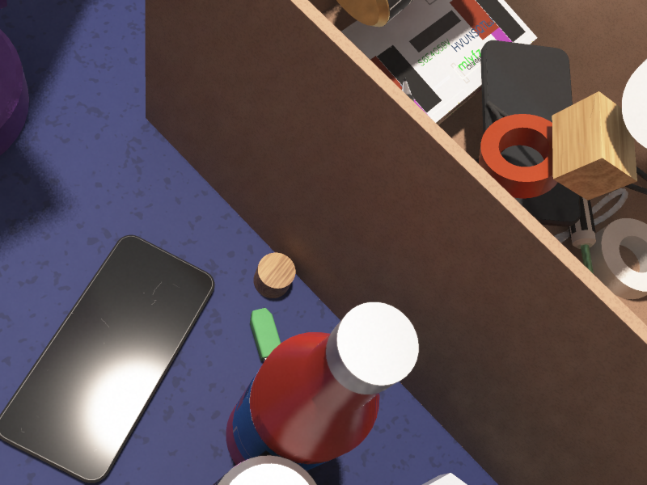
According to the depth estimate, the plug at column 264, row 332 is 46 cm from the camera.
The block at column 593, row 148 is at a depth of 40 cm.
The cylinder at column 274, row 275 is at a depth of 47 cm.
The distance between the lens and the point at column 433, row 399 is 46 cm.
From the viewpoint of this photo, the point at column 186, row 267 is 47 cm away.
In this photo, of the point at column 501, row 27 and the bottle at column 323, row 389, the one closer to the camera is the bottle at column 323, row 389.
